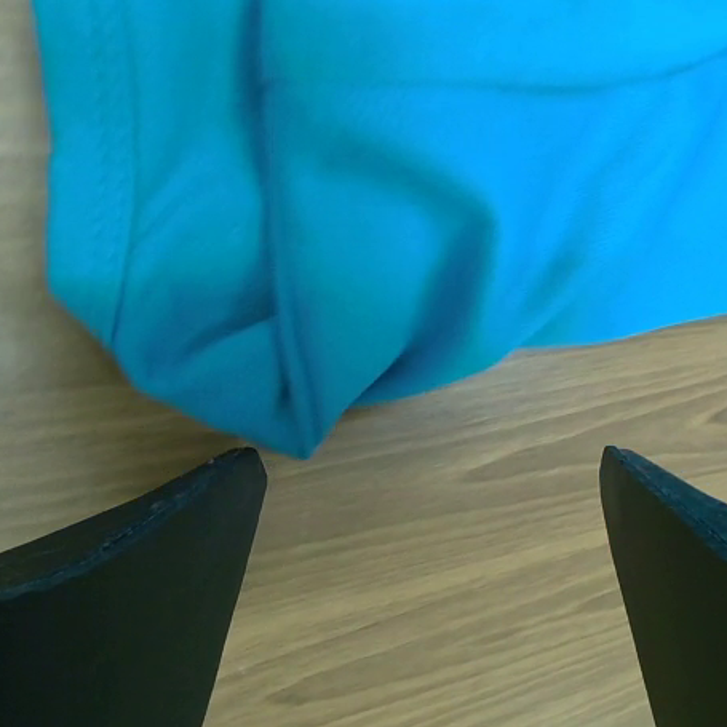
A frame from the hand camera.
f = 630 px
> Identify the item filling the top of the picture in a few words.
Blue fabric, possibly a shirt
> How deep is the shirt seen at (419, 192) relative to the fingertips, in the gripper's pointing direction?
2.7 cm
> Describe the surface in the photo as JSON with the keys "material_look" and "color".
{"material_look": "wood grain", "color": "brown"}
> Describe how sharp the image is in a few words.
Somewhat soft and blurry
